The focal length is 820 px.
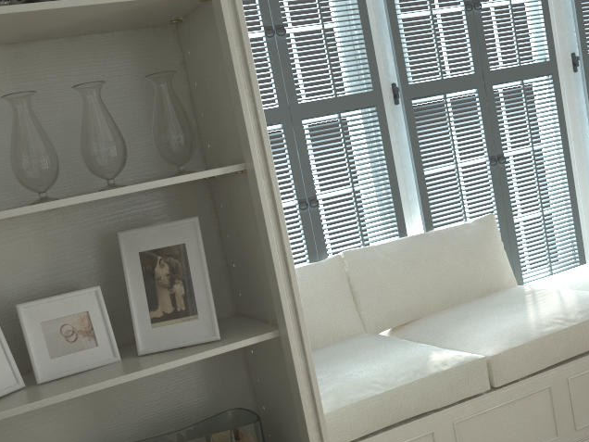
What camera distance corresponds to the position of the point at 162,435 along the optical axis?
2.07 meters

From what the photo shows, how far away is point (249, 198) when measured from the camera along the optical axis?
6.64ft

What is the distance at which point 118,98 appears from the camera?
7.06 feet

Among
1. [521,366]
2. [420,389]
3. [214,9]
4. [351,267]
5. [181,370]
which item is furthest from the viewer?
[351,267]

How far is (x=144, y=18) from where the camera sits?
6.78ft

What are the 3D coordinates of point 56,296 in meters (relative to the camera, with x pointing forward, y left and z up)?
(1.95, 0.57, -0.18)

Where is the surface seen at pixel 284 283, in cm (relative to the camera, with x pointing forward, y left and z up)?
(194, 2, -15)

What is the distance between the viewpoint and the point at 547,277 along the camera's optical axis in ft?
12.1

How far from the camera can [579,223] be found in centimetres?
388

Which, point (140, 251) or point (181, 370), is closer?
point (140, 251)

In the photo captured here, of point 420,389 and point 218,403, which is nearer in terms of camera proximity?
point 218,403

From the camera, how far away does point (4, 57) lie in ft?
6.68

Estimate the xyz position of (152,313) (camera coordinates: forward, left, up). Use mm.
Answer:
(1995, 347, -226)

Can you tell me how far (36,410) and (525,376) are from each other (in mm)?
1640

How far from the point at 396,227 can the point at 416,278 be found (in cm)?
26

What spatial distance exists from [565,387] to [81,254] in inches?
69.1

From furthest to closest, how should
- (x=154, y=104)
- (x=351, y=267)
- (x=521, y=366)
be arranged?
1. (x=351, y=267)
2. (x=521, y=366)
3. (x=154, y=104)

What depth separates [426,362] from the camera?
268 centimetres

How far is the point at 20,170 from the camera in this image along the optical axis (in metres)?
1.87

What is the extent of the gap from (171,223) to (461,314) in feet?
5.20

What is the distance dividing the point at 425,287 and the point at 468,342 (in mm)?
465

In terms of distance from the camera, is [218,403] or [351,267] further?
[351,267]

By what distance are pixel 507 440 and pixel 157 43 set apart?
172 centimetres
